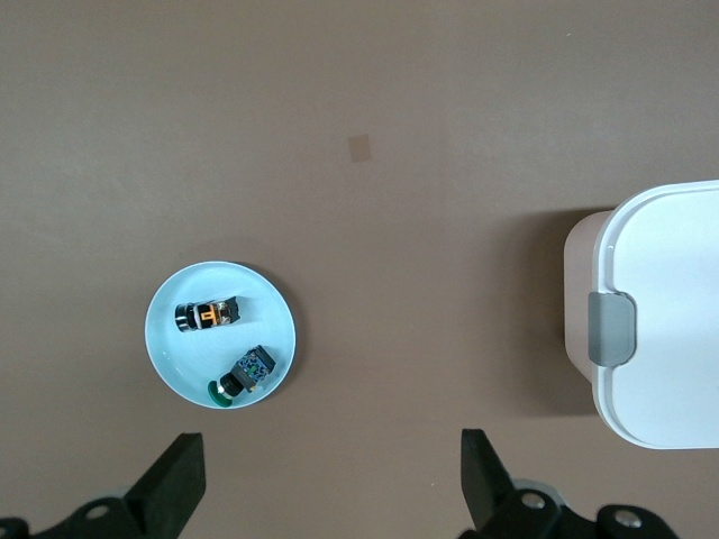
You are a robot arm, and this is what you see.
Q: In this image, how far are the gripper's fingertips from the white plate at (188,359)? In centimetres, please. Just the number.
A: 44.0
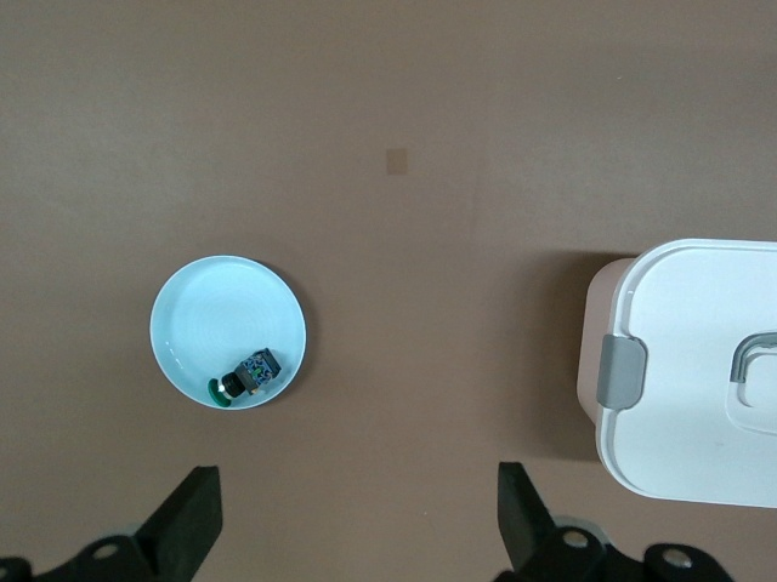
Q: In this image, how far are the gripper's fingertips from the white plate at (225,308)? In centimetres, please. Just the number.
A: 44.3
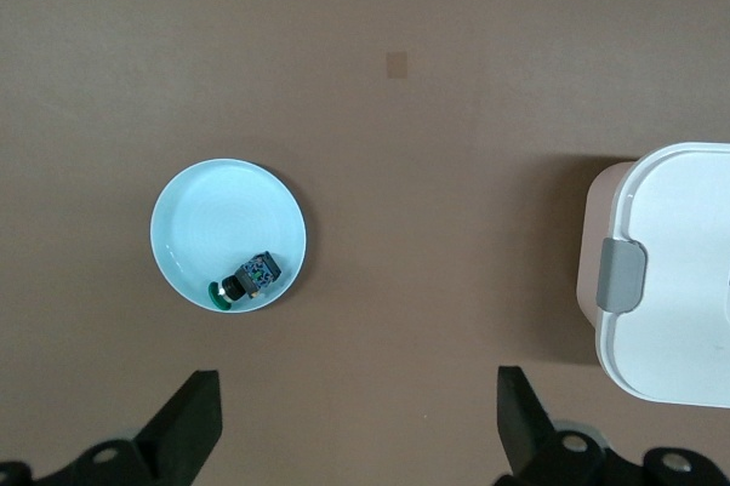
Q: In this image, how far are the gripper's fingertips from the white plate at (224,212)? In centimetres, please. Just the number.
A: 44.3
